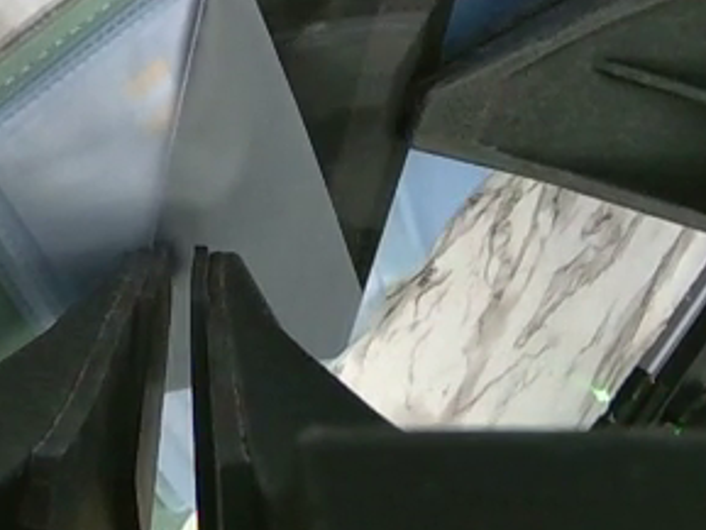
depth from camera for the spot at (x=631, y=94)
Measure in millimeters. about 182 mm
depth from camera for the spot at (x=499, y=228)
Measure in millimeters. about 269 mm
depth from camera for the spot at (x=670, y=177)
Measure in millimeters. about 191 mm
